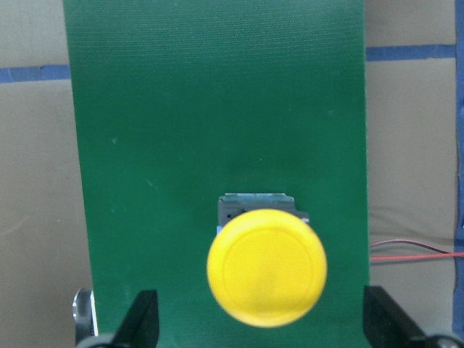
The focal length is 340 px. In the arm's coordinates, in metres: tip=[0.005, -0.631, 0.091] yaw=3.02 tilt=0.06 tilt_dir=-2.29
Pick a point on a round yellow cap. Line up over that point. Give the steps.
Round yellow cap: at (266, 266)
Going straight down, the gripper lands at: (258, 295)
Gap right in the image: about 0.001 m
Gap up in the image: about 0.022 m
Image right, in the arm's axes = (cos(yaw), sin(yaw)) = (cos(3.02), sin(3.02)) = (-0.993, 0.121)
Image up, in the arm's axes = (-sin(yaw), cos(yaw)) = (-0.121, -0.993)
Move = gap right * image right + gap up * image up = 0.001 * (-0.993, 0.121) + 0.022 * (-0.121, -0.993) = (-0.004, -0.022) m
New position = tip + move = (0.005, -0.631) + (-0.004, -0.022) = (0.001, -0.653) m
Length of the move = sqrt((-0.004)^2 + (-0.022)^2) = 0.022 m
Lined up already (within 0.02 m)? 0.022 >= 0.02, so no
